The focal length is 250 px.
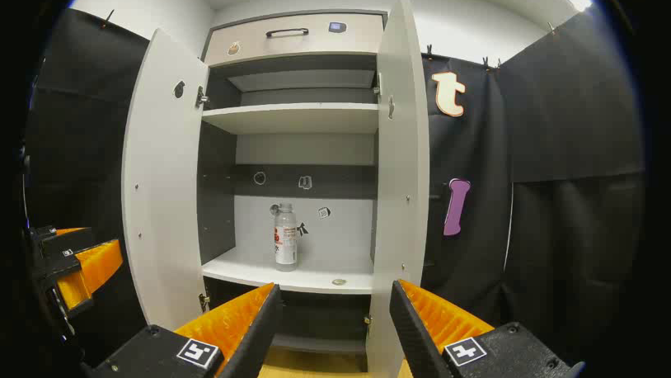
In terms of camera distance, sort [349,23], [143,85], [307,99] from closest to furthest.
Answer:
[143,85] < [349,23] < [307,99]

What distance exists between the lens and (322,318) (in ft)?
2.132

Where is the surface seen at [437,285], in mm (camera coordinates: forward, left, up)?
(995, -473, -498)

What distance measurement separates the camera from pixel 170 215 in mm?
459

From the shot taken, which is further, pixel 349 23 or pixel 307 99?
pixel 307 99

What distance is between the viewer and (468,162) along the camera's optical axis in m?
0.991

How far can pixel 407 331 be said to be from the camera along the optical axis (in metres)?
0.101

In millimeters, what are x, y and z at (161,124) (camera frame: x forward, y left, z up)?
(399, 358, 158)

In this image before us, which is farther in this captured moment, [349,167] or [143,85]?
[349,167]

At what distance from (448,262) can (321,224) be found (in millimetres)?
634

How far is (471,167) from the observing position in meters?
0.991

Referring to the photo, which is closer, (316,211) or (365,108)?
(365,108)

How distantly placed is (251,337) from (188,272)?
21.92 inches

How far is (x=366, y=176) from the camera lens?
31.16 inches

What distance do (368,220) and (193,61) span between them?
0.741 meters

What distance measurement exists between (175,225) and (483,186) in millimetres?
1164

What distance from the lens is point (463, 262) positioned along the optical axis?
3.244 feet

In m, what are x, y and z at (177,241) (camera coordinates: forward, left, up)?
(0.480, 0.367, -0.134)

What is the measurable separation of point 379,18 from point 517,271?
126.4cm

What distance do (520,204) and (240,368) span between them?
1249 millimetres

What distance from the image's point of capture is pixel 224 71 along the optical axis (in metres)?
0.575

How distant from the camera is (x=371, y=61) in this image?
0.544 metres

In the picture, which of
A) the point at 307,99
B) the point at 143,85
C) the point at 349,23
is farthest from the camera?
the point at 307,99
